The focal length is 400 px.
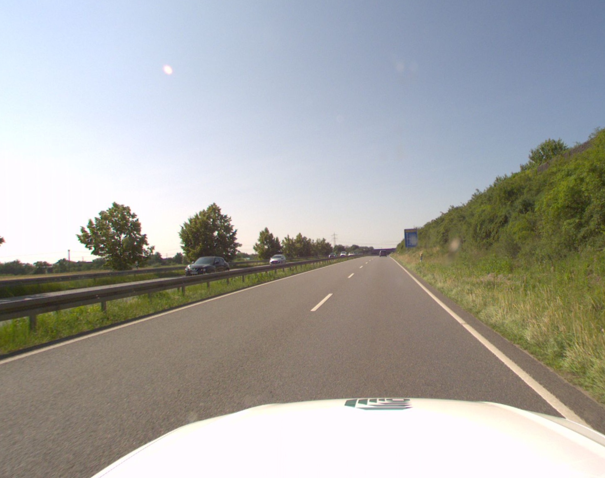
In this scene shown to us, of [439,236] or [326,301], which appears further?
[439,236]

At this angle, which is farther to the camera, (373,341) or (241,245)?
(241,245)

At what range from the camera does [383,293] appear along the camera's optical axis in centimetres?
1361

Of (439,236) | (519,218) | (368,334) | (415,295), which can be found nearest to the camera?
(368,334)

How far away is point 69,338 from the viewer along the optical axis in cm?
819

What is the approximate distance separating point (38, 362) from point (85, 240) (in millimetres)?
31510

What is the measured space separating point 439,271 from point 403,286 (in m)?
4.14

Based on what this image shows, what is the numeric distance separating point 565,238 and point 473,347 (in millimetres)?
11068

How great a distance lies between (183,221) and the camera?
5116 centimetres

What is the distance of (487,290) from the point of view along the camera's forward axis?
1013 centimetres

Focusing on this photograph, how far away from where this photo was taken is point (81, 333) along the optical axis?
891cm

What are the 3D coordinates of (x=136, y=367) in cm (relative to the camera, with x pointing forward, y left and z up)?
(581, 216, -172)

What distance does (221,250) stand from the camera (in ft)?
163

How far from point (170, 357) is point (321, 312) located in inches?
167

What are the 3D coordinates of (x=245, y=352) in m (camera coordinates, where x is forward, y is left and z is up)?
(6.24, 0.80, -1.69)

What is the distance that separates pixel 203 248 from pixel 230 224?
19.7 feet

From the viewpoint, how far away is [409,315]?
8822 millimetres

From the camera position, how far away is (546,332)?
549 cm

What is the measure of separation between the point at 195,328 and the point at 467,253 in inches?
943

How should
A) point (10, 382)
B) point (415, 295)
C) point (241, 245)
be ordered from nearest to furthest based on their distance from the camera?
point (10, 382)
point (415, 295)
point (241, 245)

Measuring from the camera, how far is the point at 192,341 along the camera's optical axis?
7263 millimetres

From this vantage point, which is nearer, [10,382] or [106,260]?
[10,382]

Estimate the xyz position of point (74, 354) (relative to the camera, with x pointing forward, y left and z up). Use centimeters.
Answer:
(687, 342, -178)
